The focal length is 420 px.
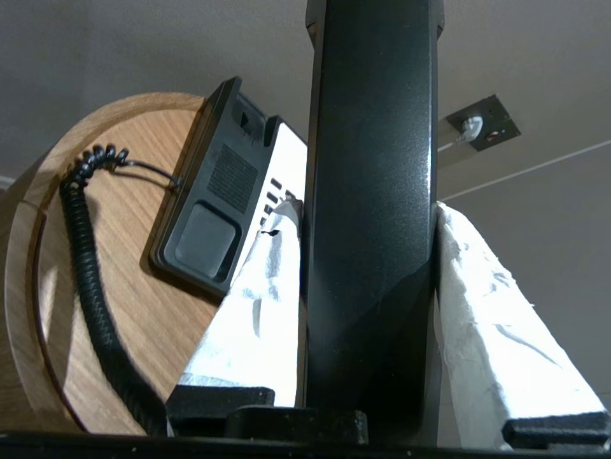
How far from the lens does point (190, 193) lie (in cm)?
36.8

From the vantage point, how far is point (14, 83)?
490 mm

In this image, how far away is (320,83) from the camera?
0.351 ft

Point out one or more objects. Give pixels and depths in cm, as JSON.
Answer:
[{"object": "phone handset", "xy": [370, 222], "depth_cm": 10.0}]

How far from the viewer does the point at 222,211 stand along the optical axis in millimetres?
389

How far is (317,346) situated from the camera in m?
0.10

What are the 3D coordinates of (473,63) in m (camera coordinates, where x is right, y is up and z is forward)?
(0.239, 0.235, 0.579)

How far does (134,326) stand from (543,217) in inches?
32.66

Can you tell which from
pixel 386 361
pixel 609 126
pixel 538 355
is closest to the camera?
pixel 538 355

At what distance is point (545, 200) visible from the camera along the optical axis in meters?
0.86

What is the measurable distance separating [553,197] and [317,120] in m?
0.91

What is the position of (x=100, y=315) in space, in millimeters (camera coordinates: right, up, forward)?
(-144, -61, 303)

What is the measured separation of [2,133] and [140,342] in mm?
424

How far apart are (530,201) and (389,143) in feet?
3.00

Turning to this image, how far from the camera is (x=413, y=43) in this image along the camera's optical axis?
107 millimetres

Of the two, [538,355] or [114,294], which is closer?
[538,355]

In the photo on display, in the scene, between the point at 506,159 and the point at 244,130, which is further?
the point at 506,159

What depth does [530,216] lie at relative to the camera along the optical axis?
876mm
